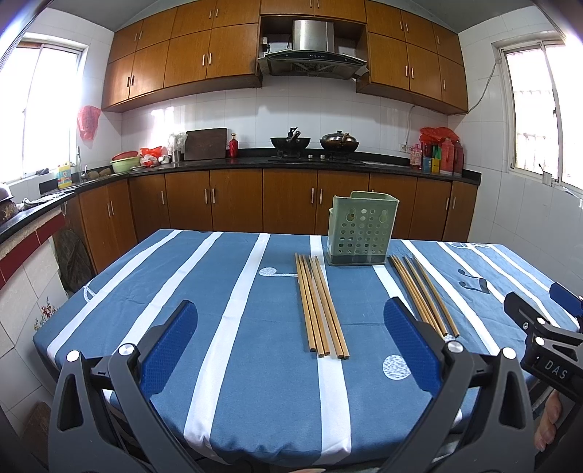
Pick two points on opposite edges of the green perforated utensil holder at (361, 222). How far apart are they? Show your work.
Physical size ~ 15.5 cm
Opposite edges: (359, 264), (365, 191)
Size in the image = sqrt((365 - 359)**2 + (264 - 191)**2) = 73 px
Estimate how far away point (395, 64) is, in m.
1.335
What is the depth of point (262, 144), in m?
1.945
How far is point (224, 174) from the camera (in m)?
1.485
